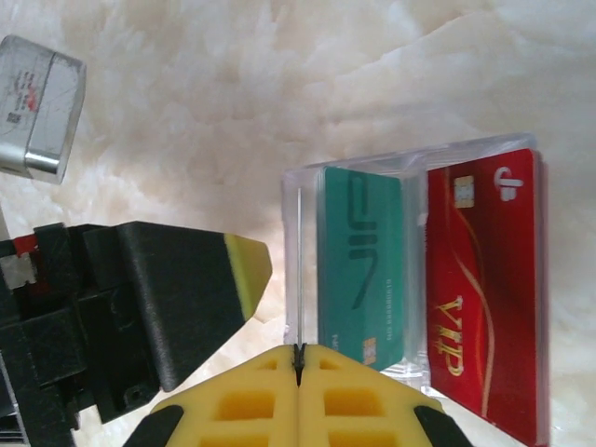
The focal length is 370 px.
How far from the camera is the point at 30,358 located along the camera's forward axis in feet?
0.32

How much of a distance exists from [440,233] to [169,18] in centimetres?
25.5

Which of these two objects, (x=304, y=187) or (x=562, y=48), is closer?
(x=562, y=48)

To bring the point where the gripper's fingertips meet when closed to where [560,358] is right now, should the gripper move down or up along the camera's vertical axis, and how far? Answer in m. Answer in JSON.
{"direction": "down", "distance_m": 0.022}

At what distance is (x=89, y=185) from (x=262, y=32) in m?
0.20

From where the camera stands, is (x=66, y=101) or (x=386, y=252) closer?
(x=66, y=101)

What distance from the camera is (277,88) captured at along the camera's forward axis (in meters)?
0.23

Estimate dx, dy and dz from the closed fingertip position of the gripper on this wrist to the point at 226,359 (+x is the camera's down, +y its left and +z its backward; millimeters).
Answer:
(54, 49, -153)

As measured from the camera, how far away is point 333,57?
207mm

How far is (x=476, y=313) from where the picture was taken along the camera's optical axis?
0.12m

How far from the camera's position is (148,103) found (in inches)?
11.11

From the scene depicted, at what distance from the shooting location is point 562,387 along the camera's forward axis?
6.17 inches

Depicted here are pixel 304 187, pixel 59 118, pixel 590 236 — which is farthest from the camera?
pixel 304 187

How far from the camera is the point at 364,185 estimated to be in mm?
151

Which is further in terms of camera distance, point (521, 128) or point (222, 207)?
point (222, 207)

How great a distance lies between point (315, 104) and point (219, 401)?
18.1 centimetres

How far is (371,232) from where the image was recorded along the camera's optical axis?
154 mm

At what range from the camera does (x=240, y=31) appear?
239 mm

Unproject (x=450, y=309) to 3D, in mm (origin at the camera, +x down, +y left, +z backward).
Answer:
(30, -56, -134)

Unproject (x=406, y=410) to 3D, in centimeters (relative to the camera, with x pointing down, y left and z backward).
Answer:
(3.1, -1.8, -6.1)

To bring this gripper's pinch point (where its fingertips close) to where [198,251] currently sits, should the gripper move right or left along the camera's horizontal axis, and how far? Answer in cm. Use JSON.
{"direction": "left", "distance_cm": 3.7}

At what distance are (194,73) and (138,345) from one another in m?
0.20

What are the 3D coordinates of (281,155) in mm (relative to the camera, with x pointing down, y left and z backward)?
(-44, 10, -224)

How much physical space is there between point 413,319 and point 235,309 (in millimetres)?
89

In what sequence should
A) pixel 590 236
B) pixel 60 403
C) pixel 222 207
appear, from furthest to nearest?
1. pixel 222 207
2. pixel 590 236
3. pixel 60 403

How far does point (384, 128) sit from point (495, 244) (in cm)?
9.9

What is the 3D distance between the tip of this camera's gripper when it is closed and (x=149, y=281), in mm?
61
